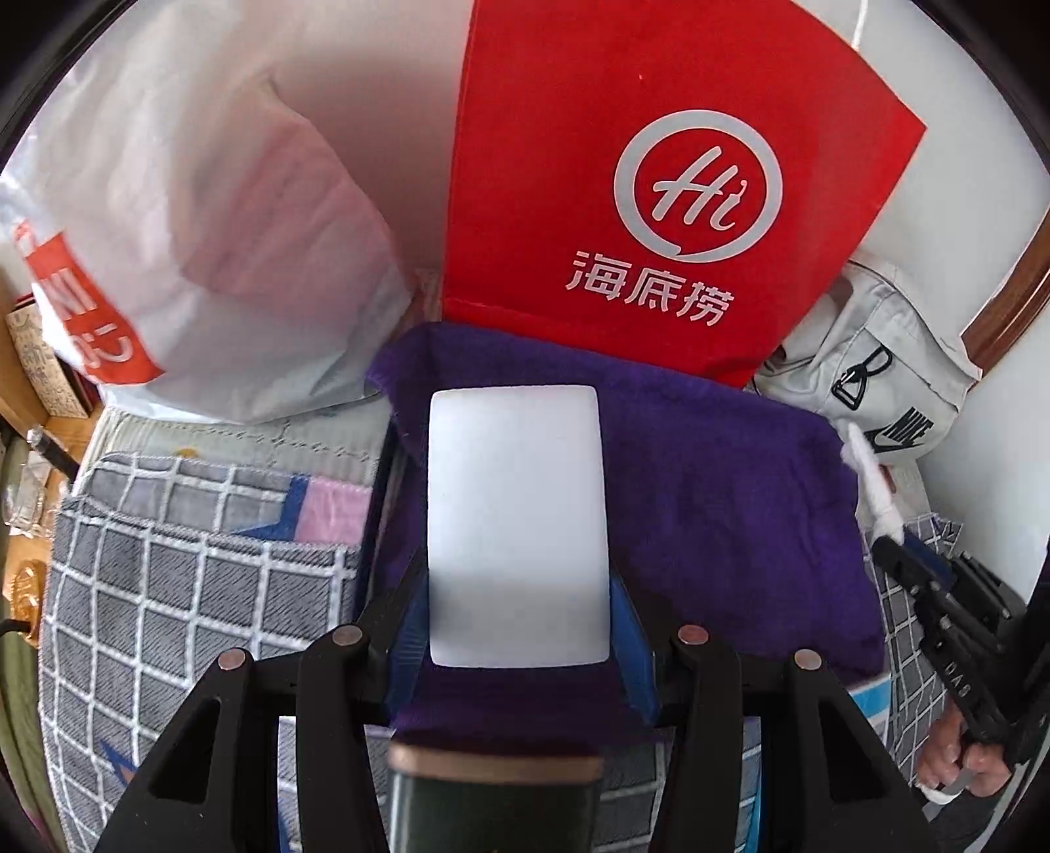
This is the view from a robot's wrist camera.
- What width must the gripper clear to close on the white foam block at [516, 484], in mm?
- ~47 millimetres
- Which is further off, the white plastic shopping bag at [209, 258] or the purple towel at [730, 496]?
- the purple towel
